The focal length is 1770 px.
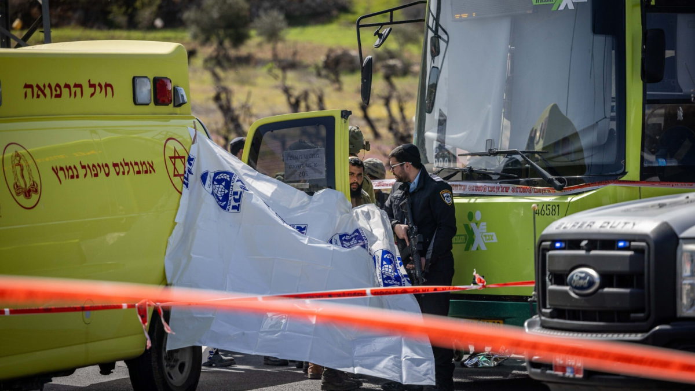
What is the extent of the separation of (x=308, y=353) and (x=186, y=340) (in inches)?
38.7

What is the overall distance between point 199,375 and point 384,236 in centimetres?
189

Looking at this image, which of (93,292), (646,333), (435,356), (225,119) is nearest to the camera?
(646,333)

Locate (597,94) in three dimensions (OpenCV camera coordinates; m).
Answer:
(1.95, -0.79, 13.84)

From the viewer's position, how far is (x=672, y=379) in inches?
335

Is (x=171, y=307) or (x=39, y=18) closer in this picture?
(x=171, y=307)

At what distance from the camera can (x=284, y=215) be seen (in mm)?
14281

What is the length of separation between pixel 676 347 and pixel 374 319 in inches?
91.1

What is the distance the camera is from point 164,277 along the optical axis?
532 inches

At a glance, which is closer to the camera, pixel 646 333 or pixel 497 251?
pixel 646 333

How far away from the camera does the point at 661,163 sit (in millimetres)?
13602

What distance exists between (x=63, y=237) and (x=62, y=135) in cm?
77

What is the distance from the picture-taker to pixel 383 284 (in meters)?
14.1

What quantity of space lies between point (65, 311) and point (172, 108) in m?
2.78

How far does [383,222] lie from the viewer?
48.0 feet

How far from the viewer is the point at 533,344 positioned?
980 cm

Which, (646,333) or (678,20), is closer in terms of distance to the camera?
(646,333)

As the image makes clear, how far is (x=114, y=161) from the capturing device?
12.8 m

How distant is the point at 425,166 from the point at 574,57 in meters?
2.48

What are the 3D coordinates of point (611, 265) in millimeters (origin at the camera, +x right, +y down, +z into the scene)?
(1387, 365, 9305)

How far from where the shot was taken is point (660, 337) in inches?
349

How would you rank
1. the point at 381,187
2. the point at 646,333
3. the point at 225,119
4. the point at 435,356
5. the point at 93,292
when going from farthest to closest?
the point at 225,119, the point at 381,187, the point at 435,356, the point at 93,292, the point at 646,333

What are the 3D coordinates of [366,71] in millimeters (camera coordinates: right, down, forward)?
(174, -1146, 16391)
